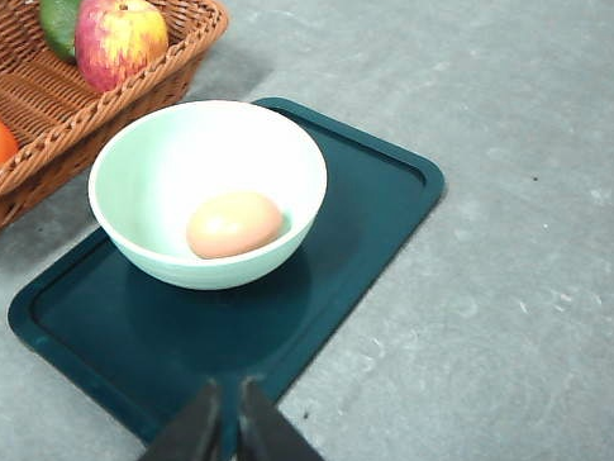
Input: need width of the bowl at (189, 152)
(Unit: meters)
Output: 0.128 m
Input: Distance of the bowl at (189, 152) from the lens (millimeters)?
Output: 373 mm
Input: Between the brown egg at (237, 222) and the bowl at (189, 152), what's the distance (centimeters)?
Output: 7.7 cm
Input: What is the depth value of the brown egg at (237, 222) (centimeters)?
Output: 32.1 cm
